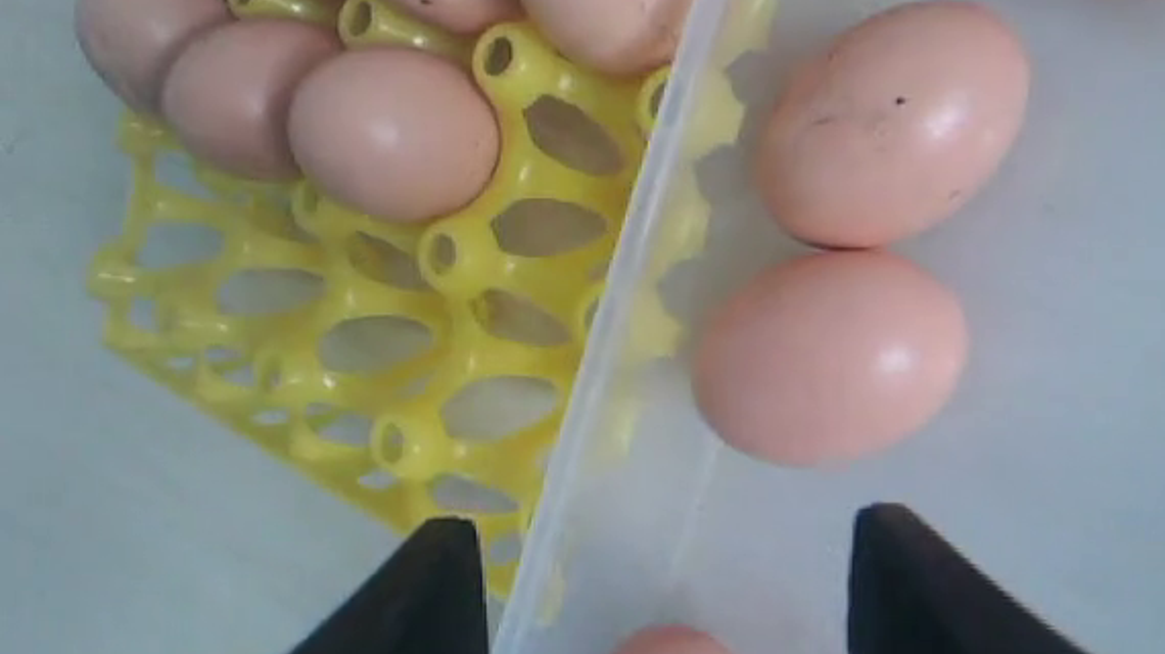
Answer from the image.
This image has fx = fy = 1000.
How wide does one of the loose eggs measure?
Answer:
5.5 cm.
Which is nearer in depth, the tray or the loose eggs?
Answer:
The loose eggs.
